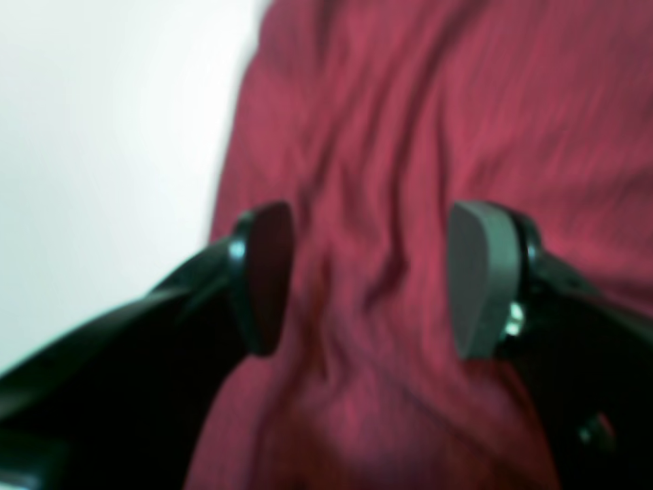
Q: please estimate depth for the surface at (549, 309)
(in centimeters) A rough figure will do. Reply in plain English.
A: The surface at (549, 309) lies at roughly 7 cm from the camera.
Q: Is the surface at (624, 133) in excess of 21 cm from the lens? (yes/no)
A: No.
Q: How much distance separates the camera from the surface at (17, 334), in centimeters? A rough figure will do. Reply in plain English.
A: Measured from the camera, the surface at (17, 334) is 22 cm away.
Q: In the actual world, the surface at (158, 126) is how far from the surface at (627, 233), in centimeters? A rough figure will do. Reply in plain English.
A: In the real scene, the surface at (158, 126) and the surface at (627, 233) are separated by 22 cm, point to point.
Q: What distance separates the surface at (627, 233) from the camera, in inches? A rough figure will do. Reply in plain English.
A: From the lens, the surface at (627, 233) is about 5 in away.
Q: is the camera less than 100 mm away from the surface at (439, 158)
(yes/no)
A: No.
